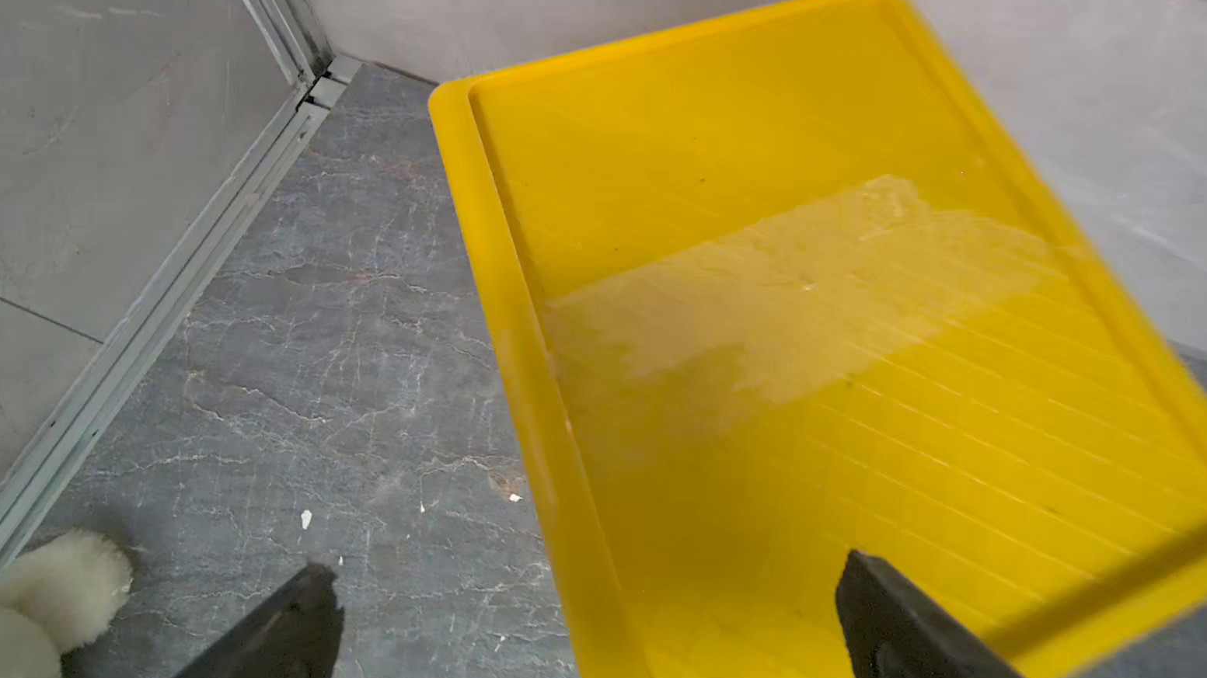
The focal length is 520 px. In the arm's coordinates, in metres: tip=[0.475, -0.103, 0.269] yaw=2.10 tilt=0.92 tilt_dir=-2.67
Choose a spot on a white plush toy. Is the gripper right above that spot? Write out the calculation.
White plush toy: pixel (63, 589)
Spot straight below the gripper: (585, 594)
Error right in the image ≈ -0.275 m
Error up in the image ≈ -0.003 m
Image right, in the arm's axes = (cos(yaw), sin(yaw)) = (cos(2.10), sin(2.10)) = (-0.505, 0.863)
Image up, in the arm's axes = (-sin(yaw), cos(yaw)) = (-0.863, -0.505)
Move = error right · image right + error up · image up = -0.275 · (-0.505, 0.863) + (-0.003) · (-0.863, -0.505) = (0.141, -0.236) m
New position = tip + move = (0.475, -0.103) + (0.141, -0.236) = (0.616, -0.339) m
Length of the move = √(0.141² + (-0.236)²) = 0.275 m
Lined up (within 0.02 m)? 0.275 ≥ 0.02, so no
